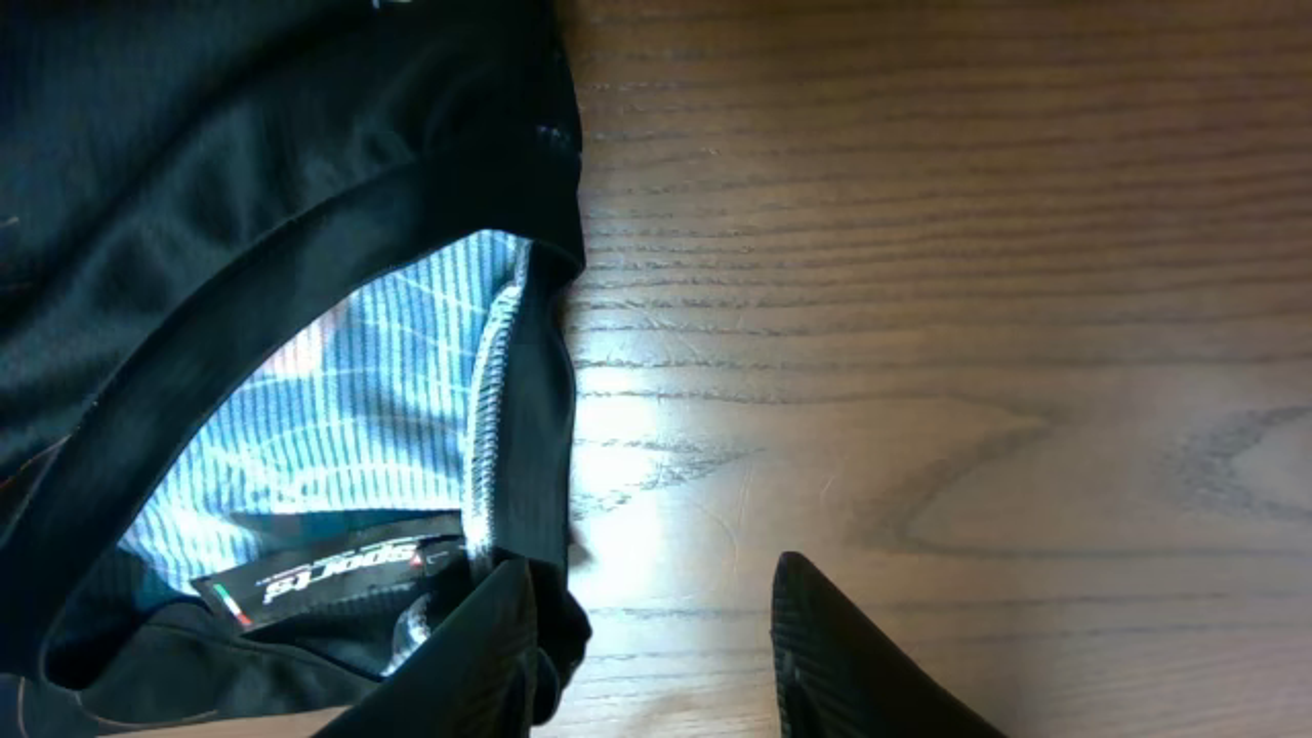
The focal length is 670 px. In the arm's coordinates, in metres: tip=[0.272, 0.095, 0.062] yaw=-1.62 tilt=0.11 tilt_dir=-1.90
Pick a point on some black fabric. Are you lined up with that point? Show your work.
Black fabric: at (257, 146)
Going straight down, the gripper lands at: (619, 370)
Error right in the image ≈ -0.065 m
Error up in the image ≈ 0.057 m
Image right, in the arm's axes = (cos(yaw), sin(yaw)) = (cos(-1.62), sin(-1.62)) = (-0.049, -0.999)
Image up, in the arm's axes = (-sin(yaw), cos(yaw)) = (0.999, -0.049)
Move = error right * image right + error up * image up = -0.065 * (-0.049, -0.999) + 0.057 * (0.999, -0.049) = (0.060, 0.062) m
New position = tip + move = (0.272, 0.095) + (0.060, 0.062) = (0.332, 0.157) m
Length of the move = sqrt(0.060^2 + 0.062^2) = 0.086 m
Lined up (within 0.02 m)? 0.086 >= 0.02, so no
